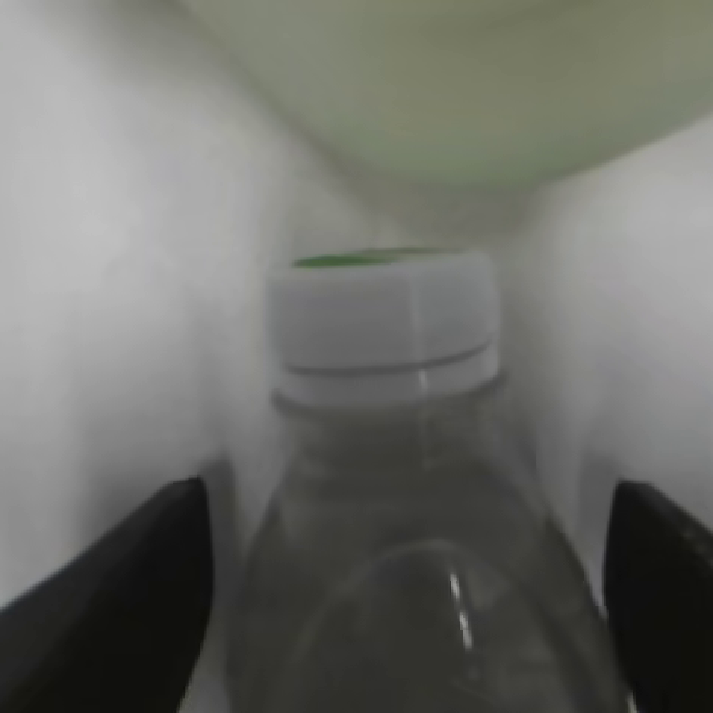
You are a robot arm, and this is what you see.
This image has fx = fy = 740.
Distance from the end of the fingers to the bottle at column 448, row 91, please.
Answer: 0.078 m
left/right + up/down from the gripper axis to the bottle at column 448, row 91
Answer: 0.007 m right, 0.069 m up
